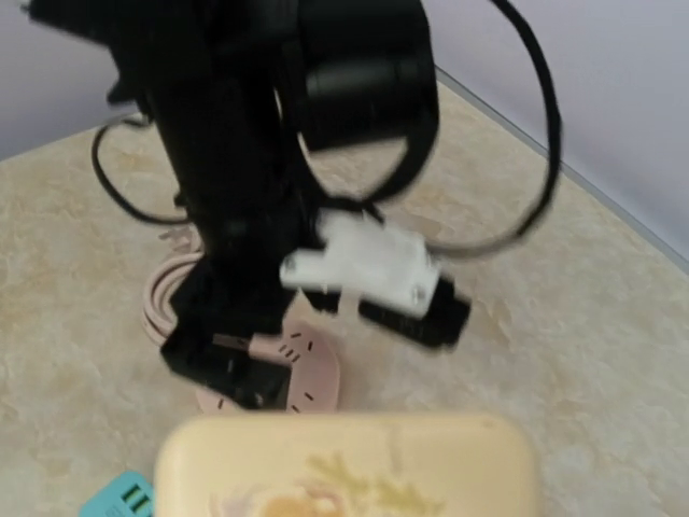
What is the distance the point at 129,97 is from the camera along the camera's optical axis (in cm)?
21.1

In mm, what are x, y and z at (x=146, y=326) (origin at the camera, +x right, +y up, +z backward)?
(-155, -55, -427)

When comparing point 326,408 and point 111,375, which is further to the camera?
point 111,375

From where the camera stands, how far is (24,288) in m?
0.447

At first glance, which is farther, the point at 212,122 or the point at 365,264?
the point at 365,264

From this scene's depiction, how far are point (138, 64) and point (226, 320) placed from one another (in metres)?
0.129

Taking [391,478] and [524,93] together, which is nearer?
[391,478]

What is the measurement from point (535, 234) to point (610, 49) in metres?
0.213

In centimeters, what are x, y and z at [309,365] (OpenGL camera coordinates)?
(-2.1, -7.5, -38.0)

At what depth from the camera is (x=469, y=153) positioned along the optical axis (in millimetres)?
600

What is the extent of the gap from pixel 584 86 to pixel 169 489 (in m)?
0.613

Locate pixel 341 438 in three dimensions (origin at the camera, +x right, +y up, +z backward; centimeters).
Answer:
(0.0, -2.5, -7.4)

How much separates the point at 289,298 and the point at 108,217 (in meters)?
0.320

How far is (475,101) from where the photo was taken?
27.73 inches

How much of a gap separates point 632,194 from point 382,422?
0.588m

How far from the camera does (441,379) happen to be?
0.409 m

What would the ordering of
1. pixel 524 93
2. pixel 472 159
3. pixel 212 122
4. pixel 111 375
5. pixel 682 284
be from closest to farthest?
1. pixel 212 122
2. pixel 111 375
3. pixel 682 284
4. pixel 472 159
5. pixel 524 93

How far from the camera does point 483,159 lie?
593 millimetres

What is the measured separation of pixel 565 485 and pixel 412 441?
0.344m

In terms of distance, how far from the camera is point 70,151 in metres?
0.579

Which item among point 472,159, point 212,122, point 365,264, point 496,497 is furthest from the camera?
point 472,159

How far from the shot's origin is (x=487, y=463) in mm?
72

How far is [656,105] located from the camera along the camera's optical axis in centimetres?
49.4
